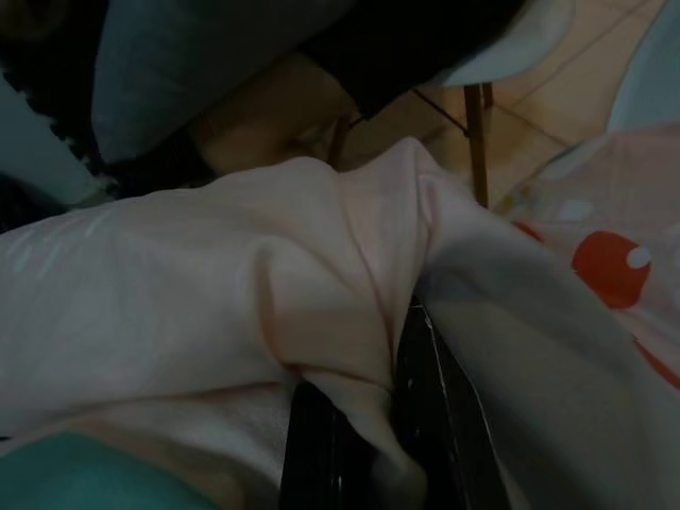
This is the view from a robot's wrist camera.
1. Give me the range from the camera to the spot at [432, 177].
9.2 centimetres.
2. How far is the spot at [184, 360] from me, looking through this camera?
8.1 centimetres.
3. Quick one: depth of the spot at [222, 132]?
50.7 centimetres.
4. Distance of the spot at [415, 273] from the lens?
8.3 centimetres.
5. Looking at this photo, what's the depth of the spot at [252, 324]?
7.4 centimetres.
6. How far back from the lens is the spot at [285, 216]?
9.4 centimetres.
